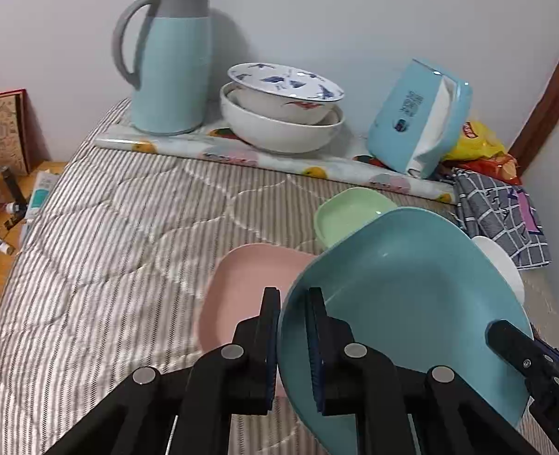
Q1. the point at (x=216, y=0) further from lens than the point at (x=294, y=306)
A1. yep

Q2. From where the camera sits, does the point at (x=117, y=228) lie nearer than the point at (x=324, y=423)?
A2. nope

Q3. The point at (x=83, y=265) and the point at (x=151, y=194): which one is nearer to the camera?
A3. That's the point at (x=83, y=265).

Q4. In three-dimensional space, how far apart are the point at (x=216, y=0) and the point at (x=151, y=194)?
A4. Best guess: 34.4 cm.

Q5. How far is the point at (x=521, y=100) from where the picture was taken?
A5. Depth: 47.9 cm.

